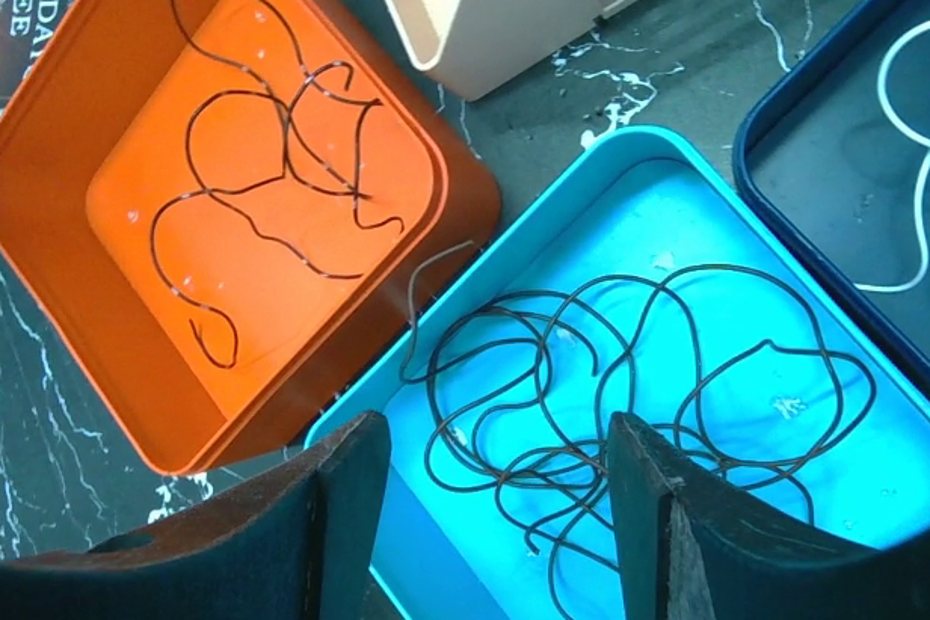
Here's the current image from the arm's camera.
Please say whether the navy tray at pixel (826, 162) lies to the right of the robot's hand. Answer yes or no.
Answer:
yes
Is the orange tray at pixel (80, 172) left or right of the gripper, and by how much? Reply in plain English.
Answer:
In the left-right direction, the orange tray at pixel (80, 172) is displaced from the claw by 22.4cm left.
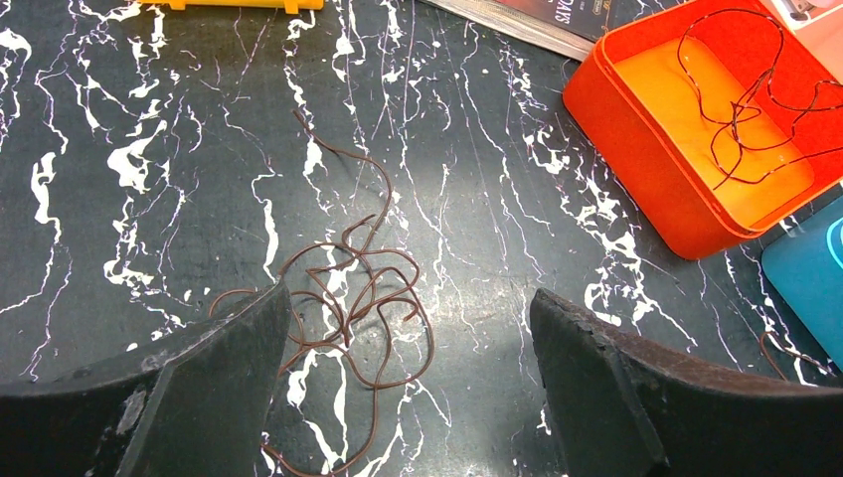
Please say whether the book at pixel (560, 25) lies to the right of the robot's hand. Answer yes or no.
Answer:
yes
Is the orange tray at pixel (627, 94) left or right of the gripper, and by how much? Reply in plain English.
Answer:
In the left-right direction, the orange tray at pixel (627, 94) is displaced from the claw by 15.8cm right.
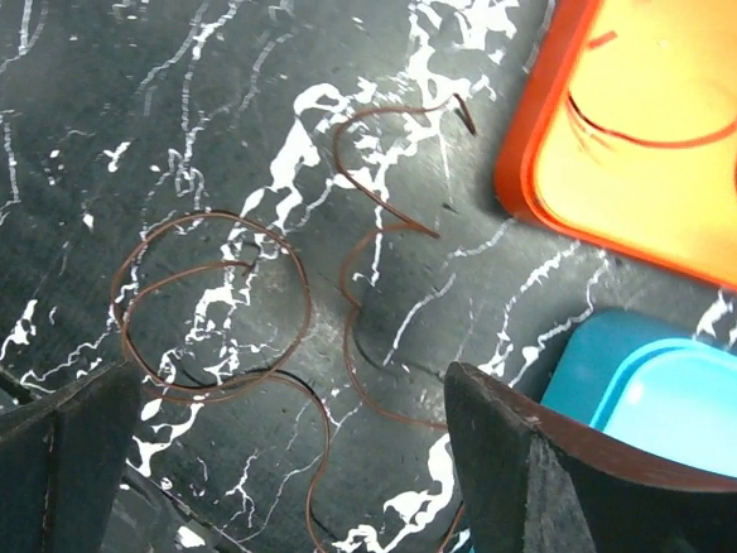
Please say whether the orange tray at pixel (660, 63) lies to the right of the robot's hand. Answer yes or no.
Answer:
yes
